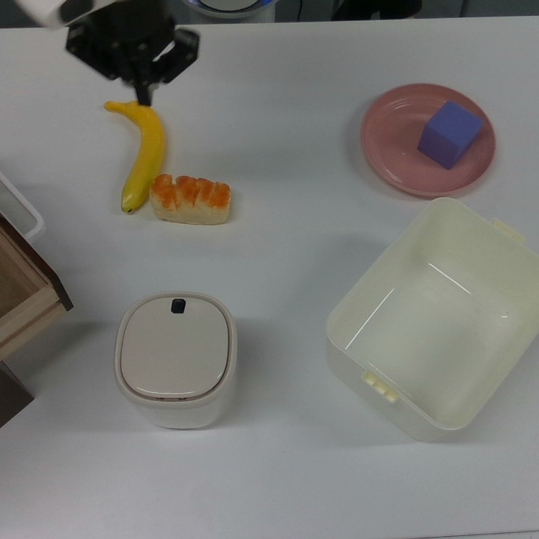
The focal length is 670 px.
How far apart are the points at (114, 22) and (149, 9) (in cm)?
3.1
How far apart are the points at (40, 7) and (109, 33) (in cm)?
8.5
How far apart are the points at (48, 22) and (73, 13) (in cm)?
2.1
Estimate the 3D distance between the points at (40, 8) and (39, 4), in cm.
0.3
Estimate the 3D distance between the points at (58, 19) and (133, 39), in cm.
8.5
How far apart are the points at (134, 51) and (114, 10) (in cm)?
8.4
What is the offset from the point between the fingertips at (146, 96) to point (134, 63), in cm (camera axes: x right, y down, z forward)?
-0.3, -2.3, -4.3
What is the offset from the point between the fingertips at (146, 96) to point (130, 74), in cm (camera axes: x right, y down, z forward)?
-0.5, -0.9, -5.3
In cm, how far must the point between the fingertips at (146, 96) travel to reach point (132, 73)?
5.5
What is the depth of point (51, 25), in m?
0.507
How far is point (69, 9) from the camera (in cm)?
50.8
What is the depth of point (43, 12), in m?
0.496
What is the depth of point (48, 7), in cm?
49.5
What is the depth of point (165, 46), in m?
0.626
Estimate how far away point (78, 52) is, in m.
0.635
